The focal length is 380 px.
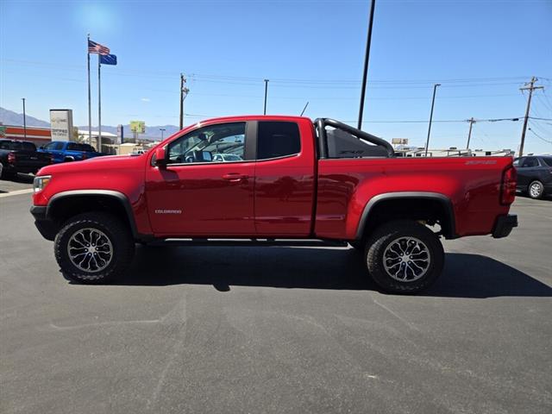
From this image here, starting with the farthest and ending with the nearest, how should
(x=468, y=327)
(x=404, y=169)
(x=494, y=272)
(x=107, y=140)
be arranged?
(x=107, y=140)
(x=494, y=272)
(x=404, y=169)
(x=468, y=327)

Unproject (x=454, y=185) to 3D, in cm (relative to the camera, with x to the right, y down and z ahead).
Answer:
(197, -24, 423)

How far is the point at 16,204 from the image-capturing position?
10.6 metres

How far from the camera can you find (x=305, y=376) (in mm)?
2746

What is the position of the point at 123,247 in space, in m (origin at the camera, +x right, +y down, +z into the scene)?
(-1.80, 0.48, 4.53)

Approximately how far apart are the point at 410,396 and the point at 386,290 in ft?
6.45

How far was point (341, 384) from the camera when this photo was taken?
2.66m

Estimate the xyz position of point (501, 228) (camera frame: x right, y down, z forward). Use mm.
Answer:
(2535, 237, 4305)

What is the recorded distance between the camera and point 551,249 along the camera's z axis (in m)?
6.84

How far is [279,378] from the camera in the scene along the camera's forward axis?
107 inches

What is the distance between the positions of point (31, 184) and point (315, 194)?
53.5 feet

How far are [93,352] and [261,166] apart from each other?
8.10ft

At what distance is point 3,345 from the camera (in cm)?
310

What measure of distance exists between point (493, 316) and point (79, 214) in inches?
187

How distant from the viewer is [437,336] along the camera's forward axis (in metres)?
3.40

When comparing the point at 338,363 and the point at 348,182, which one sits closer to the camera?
the point at 338,363

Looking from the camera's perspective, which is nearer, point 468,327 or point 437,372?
point 437,372

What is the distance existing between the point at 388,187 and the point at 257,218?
1.52 m

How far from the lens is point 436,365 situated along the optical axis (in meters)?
2.93

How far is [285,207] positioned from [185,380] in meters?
2.26

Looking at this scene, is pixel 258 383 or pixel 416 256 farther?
pixel 416 256

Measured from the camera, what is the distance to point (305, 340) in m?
3.28

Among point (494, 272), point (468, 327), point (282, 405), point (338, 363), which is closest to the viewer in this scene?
point (282, 405)
